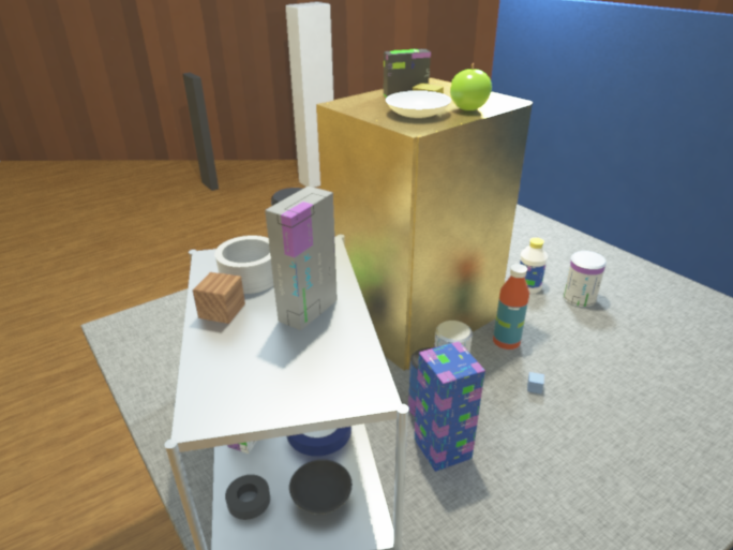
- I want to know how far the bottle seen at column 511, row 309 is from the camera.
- 111.4 centimetres
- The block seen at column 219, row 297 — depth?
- 75.2 centimetres
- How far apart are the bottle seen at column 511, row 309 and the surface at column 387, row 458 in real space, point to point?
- 39.5 centimetres
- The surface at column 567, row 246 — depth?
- 154.1 centimetres
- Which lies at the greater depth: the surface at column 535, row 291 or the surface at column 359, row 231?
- The surface at column 535, row 291
